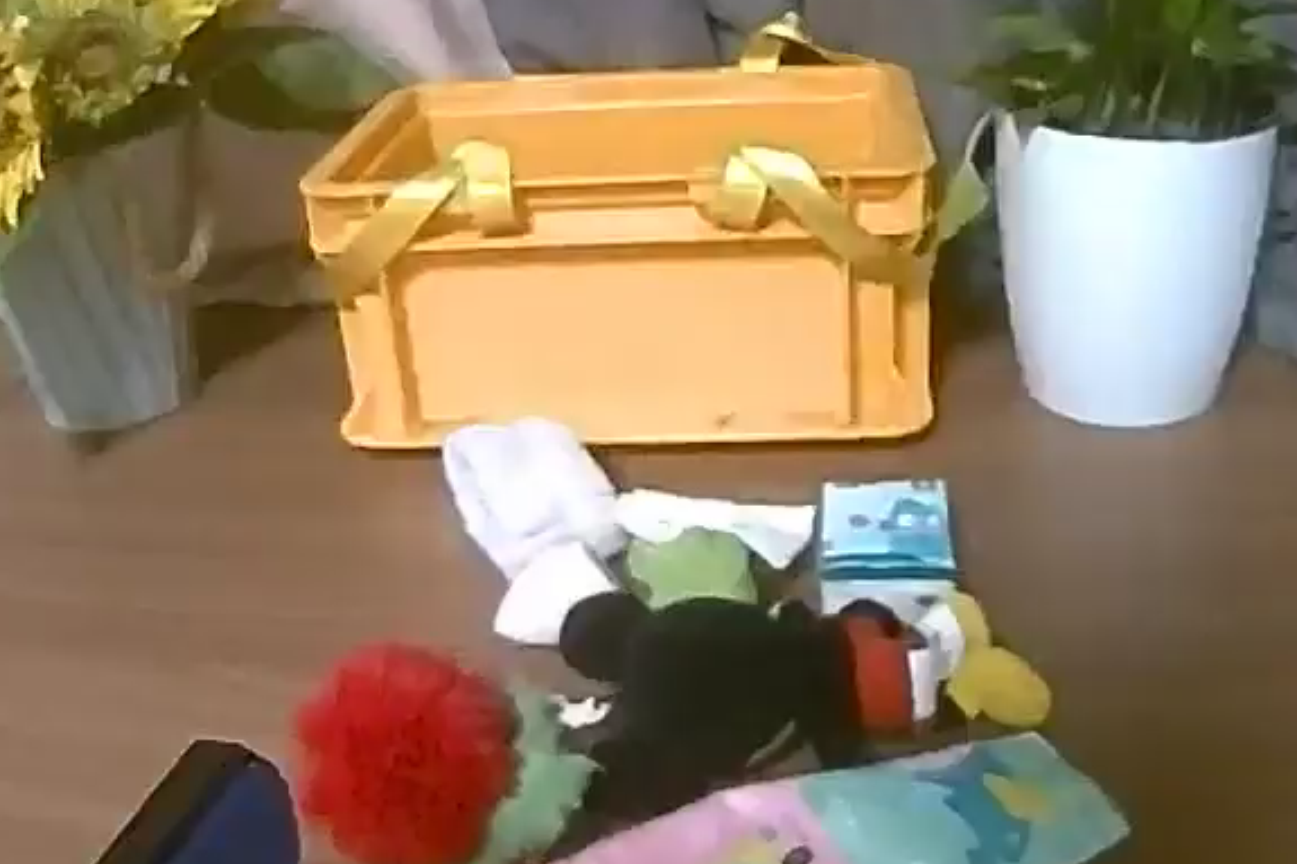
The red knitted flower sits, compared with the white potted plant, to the left in the photo.
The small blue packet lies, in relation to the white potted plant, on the left side of it in the image.
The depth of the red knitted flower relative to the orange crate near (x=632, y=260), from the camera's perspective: closer.
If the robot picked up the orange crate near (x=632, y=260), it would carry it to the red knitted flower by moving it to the left in the frame.
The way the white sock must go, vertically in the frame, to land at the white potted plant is up.
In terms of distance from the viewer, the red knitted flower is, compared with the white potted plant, closer.
